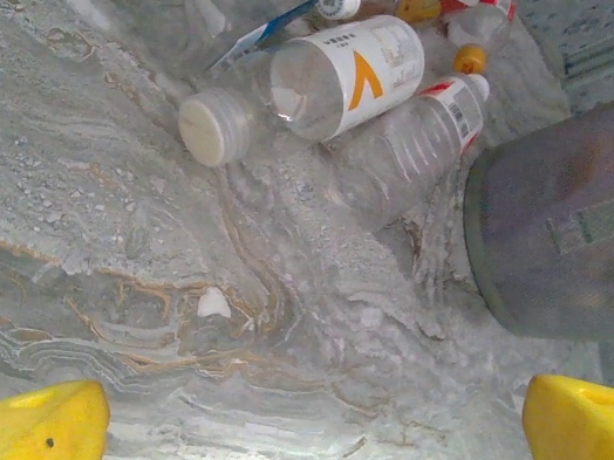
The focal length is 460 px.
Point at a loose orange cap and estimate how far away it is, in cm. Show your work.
Pixel: (468, 60)
Edge pixels: (455, 60), (485, 60)
Size in pixels = 485 - 455 = 30 px
Real size ≈ 2.8 cm
Depth = focal length * real size / size in pixels = 460 * 2.8 / 30 = 42.9 cm
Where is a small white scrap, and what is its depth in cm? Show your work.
Pixel: (213, 302)
Edge pixels: (198, 301), (228, 302)
Size in pixels = sqrt((228 - 198)^2 + (302 - 301)^2) = 30 px
Real size ≈ 1.8 cm
Depth = focal length * real size / size in pixels = 460 * 1.8 / 30 = 27.6 cm
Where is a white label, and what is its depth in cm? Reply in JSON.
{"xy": [389, 63], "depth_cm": 30.0}
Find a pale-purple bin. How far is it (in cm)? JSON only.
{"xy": [582, 231], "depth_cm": 36.5}
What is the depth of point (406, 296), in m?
0.380
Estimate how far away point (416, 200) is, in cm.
36.9
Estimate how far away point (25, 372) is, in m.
0.204
